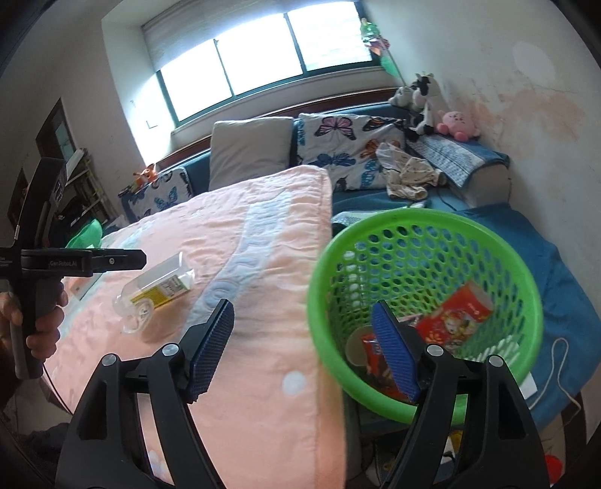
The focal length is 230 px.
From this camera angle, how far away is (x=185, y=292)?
317 mm

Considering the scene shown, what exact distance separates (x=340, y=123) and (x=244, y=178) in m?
0.594

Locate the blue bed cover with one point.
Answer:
[571,285]

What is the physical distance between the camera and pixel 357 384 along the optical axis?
0.142 meters

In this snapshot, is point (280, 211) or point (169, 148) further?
point (169, 148)

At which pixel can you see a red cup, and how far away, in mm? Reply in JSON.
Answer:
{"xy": [456, 318], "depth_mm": 234}

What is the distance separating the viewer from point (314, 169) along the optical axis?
0.552 m

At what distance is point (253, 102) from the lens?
170.1 centimetres

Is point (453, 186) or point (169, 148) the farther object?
point (169, 148)

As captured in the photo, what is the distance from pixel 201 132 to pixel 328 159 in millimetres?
1408

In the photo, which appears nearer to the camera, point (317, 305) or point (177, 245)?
point (317, 305)

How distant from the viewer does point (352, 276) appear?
0.307 meters

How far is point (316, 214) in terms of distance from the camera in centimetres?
38.8

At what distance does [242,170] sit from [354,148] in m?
0.608

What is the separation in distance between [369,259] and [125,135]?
1981 millimetres

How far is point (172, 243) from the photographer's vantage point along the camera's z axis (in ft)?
1.527

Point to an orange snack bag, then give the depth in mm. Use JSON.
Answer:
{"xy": [371, 351], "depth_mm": 287}

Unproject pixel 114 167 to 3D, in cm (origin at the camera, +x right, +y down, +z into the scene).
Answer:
(-161.7, -64.5, 143.1)

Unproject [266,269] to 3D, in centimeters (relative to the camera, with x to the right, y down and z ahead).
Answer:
(-4.8, 3.7, 30.8)

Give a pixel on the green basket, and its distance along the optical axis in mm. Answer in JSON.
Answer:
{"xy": [424, 225], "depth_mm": 295}

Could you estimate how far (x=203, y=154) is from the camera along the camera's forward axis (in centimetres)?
138.6

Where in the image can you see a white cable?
[559, 372]
